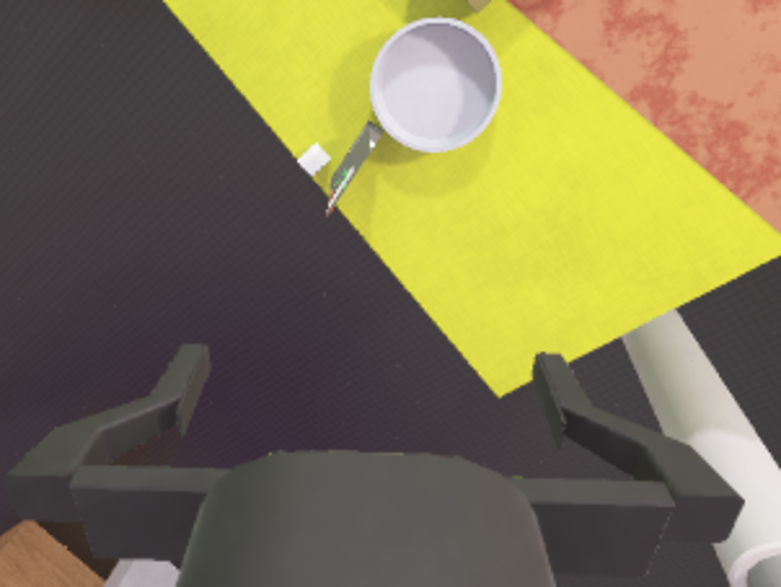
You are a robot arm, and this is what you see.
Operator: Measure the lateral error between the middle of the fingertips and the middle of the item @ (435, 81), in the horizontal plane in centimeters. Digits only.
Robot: 4.2
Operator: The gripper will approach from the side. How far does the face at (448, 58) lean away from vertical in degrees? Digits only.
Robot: 90
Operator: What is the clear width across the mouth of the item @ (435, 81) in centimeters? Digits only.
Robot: 8.4
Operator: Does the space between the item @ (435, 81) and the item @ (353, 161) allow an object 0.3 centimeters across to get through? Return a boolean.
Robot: True
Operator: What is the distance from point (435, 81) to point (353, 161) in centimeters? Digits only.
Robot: 8.2
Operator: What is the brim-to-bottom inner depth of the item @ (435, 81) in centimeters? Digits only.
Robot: 1.5
